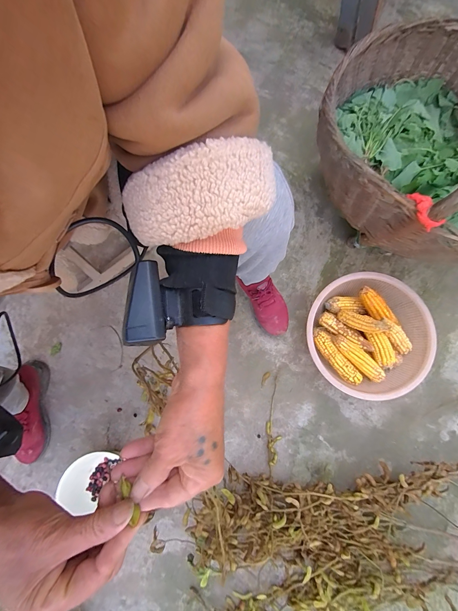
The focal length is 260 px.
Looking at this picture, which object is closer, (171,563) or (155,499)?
(155,499)

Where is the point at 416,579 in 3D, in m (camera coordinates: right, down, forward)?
(0.404, 0.589, 0.563)

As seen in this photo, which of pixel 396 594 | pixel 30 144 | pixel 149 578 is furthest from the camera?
pixel 149 578

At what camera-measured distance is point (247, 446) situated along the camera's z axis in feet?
2.150

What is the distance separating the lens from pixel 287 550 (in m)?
0.561

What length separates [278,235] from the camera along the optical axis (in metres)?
0.324

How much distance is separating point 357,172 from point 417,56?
1.136 feet

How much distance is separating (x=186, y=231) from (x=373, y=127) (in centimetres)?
61.5

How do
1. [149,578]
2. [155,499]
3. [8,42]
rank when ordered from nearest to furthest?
[8,42], [155,499], [149,578]

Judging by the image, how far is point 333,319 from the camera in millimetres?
633

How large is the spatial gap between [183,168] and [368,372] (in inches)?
23.78

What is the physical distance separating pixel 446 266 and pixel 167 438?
0.823 meters

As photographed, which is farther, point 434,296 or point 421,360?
point 434,296

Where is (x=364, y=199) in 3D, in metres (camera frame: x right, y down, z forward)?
(0.269, -0.210, 0.518)

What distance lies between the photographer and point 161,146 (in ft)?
0.570

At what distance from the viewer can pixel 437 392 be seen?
659 mm

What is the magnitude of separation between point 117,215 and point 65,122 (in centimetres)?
22.1

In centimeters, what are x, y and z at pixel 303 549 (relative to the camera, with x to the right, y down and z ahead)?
(16.3, 53.4, 57.2)

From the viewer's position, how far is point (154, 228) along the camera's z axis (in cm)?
19.9

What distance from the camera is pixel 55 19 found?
3.77 inches

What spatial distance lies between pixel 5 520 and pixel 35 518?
0.020 metres

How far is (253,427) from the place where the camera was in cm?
66.2
